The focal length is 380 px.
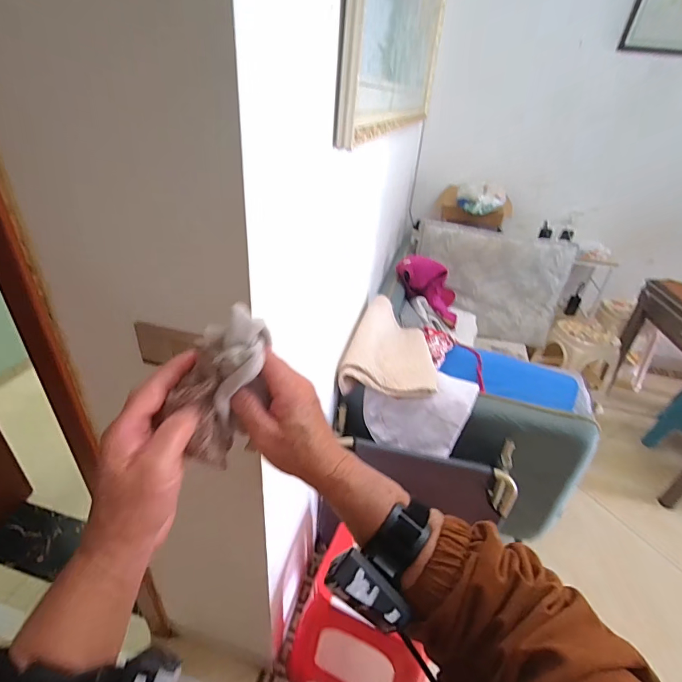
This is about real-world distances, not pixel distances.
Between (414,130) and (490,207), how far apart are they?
0.591m

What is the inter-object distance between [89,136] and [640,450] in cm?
253.5

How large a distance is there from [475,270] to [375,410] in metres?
1.161

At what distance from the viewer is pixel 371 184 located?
49.43 inches

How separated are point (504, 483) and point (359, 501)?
943 mm

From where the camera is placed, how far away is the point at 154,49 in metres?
0.556

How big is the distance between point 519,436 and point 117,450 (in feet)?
4.088

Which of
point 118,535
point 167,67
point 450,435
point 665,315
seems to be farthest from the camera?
point 665,315

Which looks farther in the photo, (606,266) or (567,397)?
(606,266)

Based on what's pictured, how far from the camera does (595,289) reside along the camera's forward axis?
7.451 ft

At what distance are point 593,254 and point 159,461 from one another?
7.773 ft

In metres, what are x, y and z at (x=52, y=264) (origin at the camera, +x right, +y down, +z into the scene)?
(-0.436, -0.115, 0.580)

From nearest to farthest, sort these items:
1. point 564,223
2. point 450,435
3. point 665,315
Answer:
point 450,435
point 665,315
point 564,223

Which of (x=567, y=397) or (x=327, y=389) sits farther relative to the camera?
(x=567, y=397)

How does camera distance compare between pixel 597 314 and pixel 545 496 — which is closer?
pixel 545 496

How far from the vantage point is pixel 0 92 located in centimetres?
47.5

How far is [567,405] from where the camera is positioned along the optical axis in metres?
1.451

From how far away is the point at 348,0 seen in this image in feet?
1.906

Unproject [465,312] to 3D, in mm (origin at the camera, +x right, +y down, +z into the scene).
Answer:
(646, -147, 2001)

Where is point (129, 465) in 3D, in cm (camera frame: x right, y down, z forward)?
(-14.9, 8.7, 27.1)

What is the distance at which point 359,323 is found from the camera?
1.347 meters

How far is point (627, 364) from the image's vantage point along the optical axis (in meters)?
2.349

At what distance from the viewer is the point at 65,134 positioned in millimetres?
534
